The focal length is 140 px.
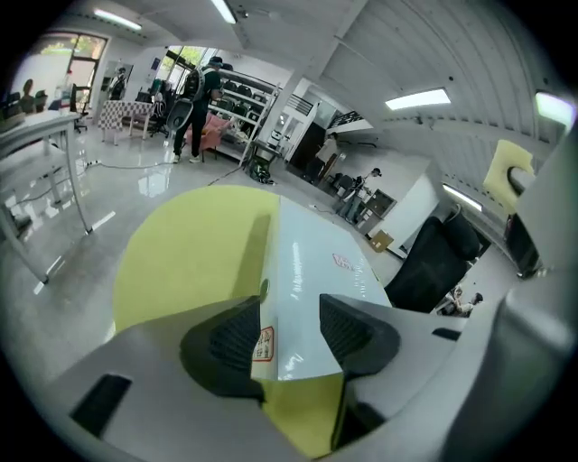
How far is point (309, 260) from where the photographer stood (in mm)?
187

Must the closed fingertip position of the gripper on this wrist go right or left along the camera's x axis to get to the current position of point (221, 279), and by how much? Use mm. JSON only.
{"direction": "left", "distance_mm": 91}

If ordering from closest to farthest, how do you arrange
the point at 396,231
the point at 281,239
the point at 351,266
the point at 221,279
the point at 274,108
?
the point at 221,279 < the point at 281,239 < the point at 351,266 < the point at 274,108 < the point at 396,231

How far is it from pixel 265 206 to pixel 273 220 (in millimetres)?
93

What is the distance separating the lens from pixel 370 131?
312.3 cm

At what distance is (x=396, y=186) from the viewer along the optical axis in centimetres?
302.6

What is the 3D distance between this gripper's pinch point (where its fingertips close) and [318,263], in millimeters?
88

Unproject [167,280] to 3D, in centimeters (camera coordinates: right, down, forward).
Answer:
(-13.2, 5.5, 11.5)

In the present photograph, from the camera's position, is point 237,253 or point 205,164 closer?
point 237,253

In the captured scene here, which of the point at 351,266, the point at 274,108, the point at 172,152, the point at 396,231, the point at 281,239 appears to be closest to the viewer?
the point at 281,239

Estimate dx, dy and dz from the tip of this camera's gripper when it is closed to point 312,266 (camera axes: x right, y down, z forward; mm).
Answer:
(26, -4, 70)

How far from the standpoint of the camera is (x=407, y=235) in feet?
11.369

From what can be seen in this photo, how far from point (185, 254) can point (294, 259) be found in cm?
14.3

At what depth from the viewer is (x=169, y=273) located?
12.1cm

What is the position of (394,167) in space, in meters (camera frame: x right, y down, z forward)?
(3.129, -1.857, 3.204)

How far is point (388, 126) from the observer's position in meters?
2.346

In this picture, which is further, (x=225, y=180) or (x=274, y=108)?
(x=274, y=108)

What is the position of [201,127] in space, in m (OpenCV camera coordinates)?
(-1.320, -1.575, 1.583)

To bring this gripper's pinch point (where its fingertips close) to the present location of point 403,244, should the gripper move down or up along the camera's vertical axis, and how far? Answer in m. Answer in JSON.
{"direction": "down", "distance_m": 0.409}

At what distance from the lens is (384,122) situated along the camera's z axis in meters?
2.447

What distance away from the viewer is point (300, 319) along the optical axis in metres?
0.112

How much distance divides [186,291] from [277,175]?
366.9 cm

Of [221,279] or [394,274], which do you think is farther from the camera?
[394,274]

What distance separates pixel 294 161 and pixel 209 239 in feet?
18.268

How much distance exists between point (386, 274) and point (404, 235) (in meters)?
2.075

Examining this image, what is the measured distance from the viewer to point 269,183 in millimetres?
2763

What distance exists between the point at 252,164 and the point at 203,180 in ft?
4.324
